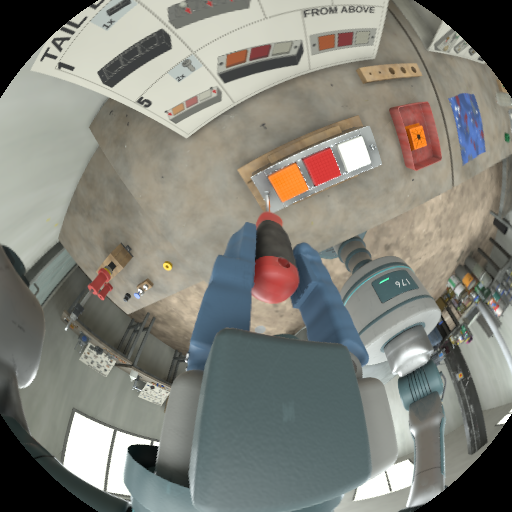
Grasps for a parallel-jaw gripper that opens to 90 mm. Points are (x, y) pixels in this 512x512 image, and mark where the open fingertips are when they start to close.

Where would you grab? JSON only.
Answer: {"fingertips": [[420, 152], [425, 170]]}

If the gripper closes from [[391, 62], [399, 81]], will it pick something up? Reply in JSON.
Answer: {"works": true}

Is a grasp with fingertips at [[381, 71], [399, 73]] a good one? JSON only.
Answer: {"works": false, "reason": "too_narrow"}

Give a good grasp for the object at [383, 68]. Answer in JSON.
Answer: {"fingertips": [[385, 61], [396, 83]]}

